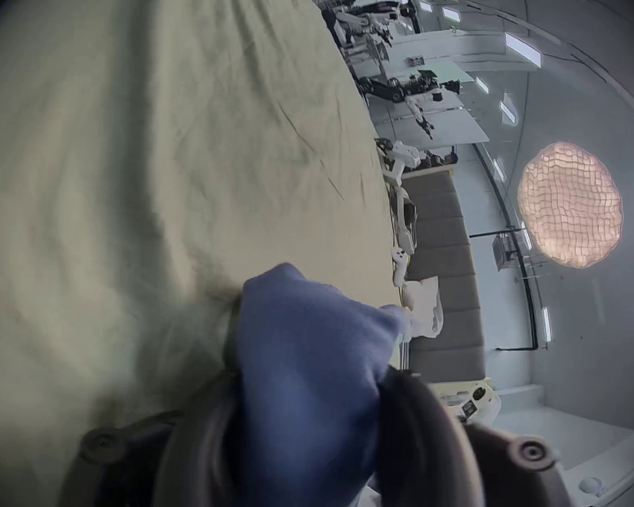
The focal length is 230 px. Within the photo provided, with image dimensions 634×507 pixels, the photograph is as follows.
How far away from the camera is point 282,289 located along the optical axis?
0.09 metres

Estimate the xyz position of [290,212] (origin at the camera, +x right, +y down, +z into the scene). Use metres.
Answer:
(-0.020, -0.030, 0.170)

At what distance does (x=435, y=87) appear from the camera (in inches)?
74.61

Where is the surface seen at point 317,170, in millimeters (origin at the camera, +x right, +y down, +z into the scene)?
(0, -87, 233)

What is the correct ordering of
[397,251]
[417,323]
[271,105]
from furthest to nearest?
[417,323] → [397,251] → [271,105]

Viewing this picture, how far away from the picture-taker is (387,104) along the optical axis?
11.068 ft

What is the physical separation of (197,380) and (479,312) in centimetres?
108.0

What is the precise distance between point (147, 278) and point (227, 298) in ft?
0.13

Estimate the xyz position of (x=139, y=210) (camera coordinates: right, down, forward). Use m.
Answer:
(-0.064, -0.016, 0.067)

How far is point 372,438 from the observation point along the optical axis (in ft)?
0.20

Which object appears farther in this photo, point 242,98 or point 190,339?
point 242,98

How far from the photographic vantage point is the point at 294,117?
19.8cm

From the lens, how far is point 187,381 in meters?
0.07

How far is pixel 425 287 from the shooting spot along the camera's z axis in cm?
92.9

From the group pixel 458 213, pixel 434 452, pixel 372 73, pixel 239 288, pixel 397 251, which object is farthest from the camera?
pixel 372 73

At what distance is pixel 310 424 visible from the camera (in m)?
0.06

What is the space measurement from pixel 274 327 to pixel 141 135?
0.09 meters

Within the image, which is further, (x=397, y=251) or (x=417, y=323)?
(x=417, y=323)

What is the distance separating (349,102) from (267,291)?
581mm

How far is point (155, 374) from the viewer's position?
0.199 ft

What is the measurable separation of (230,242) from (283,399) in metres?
0.08

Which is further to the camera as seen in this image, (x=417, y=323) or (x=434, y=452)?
(x=417, y=323)

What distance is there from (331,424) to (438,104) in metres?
4.16
